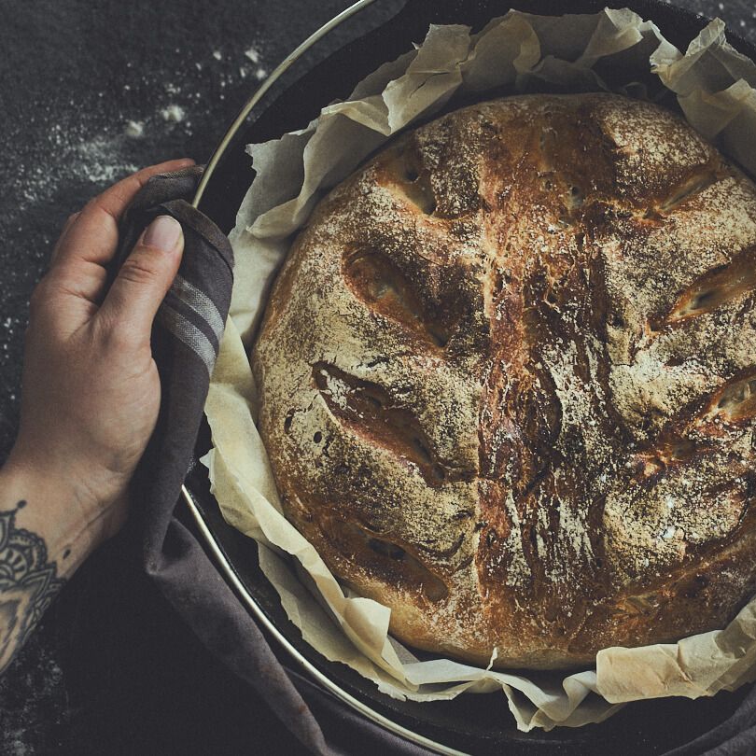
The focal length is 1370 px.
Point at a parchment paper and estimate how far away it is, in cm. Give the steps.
Pixel: (748, 141)
Opposite edges: (365, 676), (748, 61)
Size in the image = √((748 - 365)² + (676 - 61)²) = 725 px
Physical size ≈ 31.5 cm
Distance from the camera = focal length · physical size / size in the image = 1370 · 31.5 / 725 = 59.5 cm
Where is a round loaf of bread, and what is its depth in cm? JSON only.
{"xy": [547, 380], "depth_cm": 59.1}
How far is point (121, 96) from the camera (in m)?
0.67
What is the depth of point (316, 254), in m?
0.60
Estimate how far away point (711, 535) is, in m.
0.58
